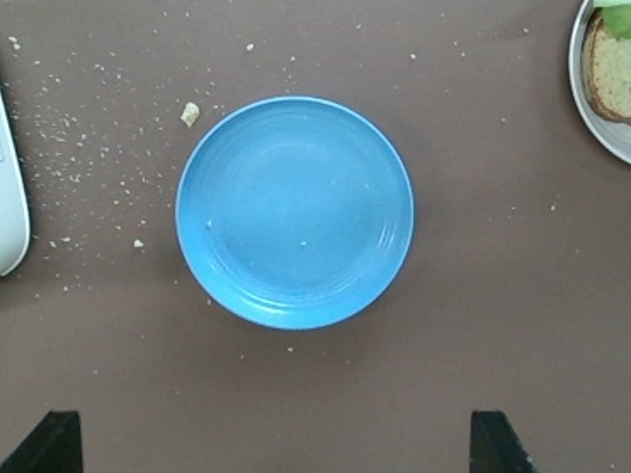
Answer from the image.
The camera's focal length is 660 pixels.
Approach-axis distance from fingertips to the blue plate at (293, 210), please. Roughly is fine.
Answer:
40cm
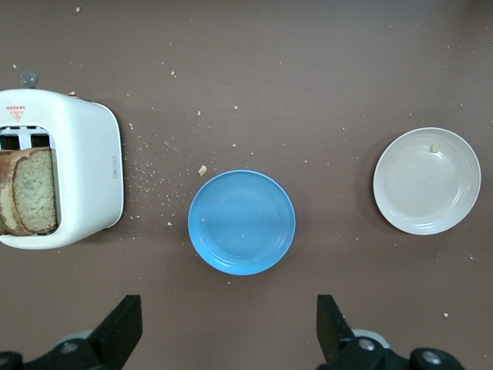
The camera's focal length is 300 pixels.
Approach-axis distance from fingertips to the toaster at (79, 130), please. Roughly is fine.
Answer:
27cm
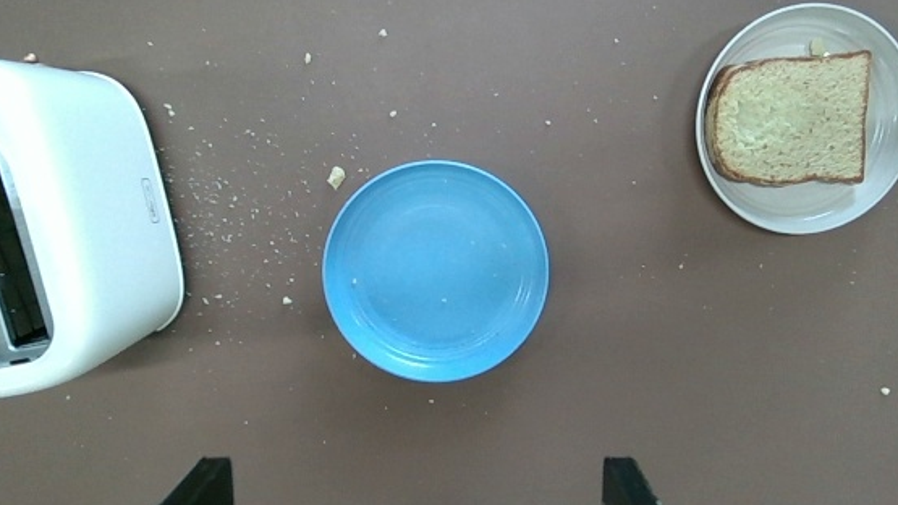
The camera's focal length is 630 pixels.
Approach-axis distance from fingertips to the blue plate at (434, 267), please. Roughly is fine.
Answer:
40cm
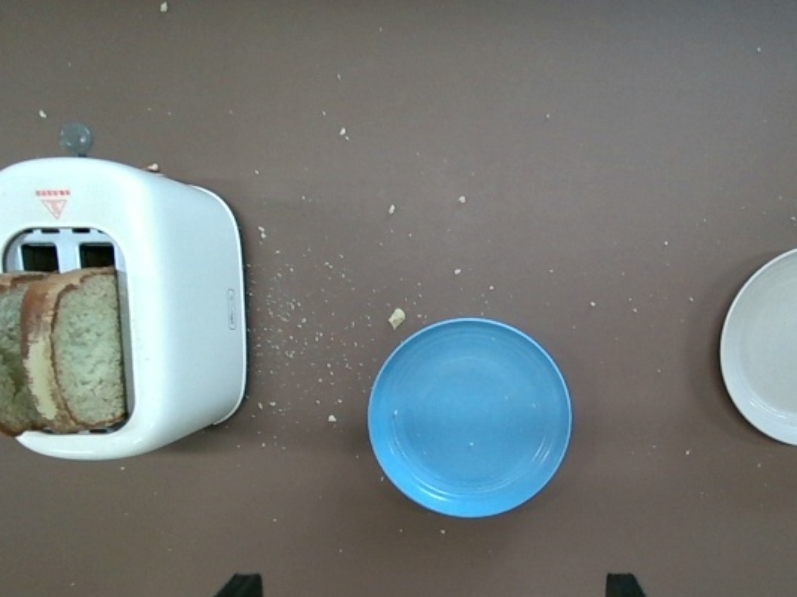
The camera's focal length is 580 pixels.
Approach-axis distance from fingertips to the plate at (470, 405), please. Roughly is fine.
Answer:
42cm
